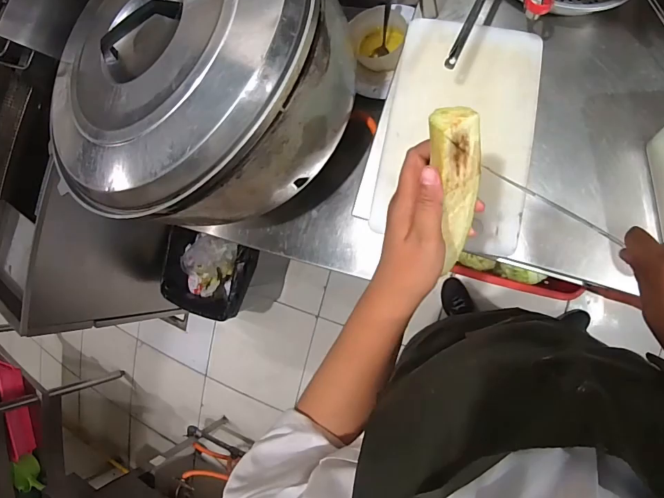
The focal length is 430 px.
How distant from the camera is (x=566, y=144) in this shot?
501 mm

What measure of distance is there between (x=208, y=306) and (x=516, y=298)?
927 mm

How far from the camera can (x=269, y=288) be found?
4.968 ft

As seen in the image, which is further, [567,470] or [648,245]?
[648,245]

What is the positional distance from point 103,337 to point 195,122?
1752 mm

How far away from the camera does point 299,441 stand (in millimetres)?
338

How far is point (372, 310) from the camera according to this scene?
13.05 inches

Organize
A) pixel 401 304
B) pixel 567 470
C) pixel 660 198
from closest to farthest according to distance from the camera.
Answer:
pixel 567 470 < pixel 401 304 < pixel 660 198

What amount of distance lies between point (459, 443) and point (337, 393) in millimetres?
159

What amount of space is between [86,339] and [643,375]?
7.356 ft

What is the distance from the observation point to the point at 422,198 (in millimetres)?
301

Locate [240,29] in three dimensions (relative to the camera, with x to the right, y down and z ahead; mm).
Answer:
(-117, -256, 452)

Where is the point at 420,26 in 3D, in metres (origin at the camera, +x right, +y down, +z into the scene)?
(0.120, -0.331, 0.564)

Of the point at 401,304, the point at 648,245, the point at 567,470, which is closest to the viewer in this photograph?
the point at 567,470

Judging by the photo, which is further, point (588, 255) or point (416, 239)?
point (588, 255)

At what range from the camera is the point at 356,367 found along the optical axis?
341mm

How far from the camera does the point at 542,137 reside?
0.508 m

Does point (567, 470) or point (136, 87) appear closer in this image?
point (567, 470)

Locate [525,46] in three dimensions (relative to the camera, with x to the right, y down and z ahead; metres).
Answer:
(0.265, -0.291, 0.515)

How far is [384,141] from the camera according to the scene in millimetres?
581

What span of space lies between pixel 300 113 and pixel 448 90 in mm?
207

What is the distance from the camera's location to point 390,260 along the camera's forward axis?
0.314 m

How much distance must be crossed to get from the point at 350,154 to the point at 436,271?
22.21 inches
